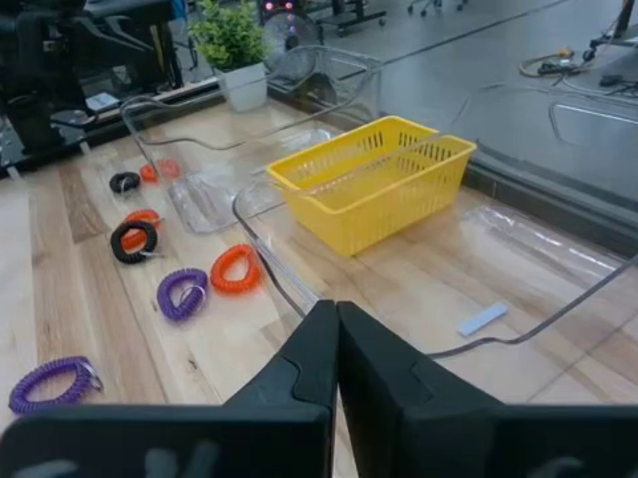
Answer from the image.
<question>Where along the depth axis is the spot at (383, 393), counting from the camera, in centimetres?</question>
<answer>7 cm</answer>
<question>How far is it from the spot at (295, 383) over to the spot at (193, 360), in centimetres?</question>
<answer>26 cm</answer>
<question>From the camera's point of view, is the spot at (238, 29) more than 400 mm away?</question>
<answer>yes</answer>
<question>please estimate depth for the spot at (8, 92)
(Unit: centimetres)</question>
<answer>57 cm</answer>
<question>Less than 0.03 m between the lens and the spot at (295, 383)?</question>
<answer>no</answer>
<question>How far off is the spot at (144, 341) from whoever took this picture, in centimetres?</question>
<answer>32 cm</answer>
